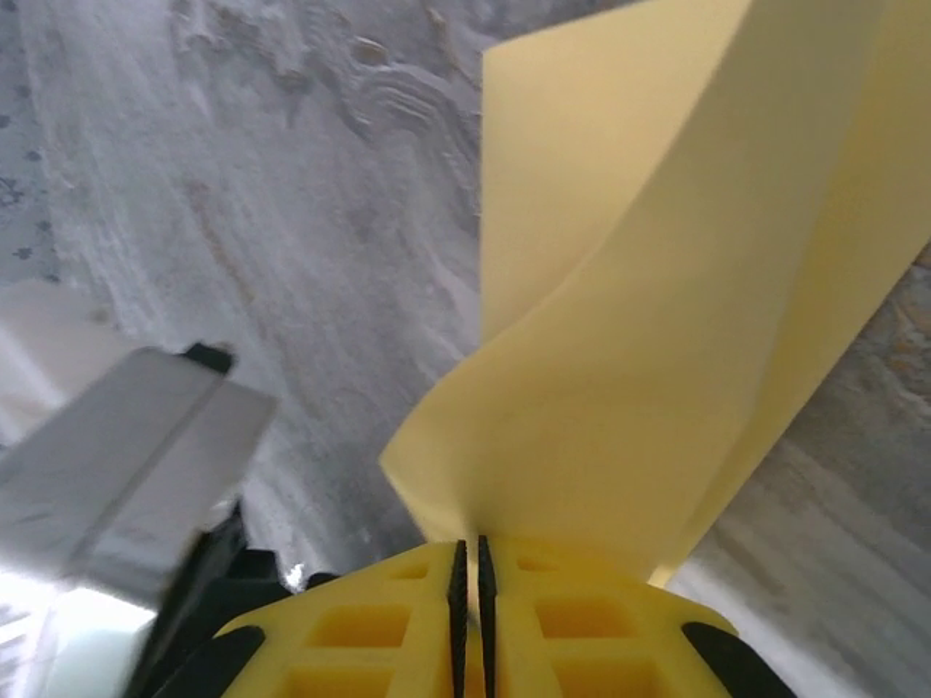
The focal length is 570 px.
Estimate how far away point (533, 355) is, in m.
0.095
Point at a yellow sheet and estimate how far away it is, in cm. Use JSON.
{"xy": [706, 170], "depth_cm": 7.6}
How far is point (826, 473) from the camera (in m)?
0.078
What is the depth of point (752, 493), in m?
0.086
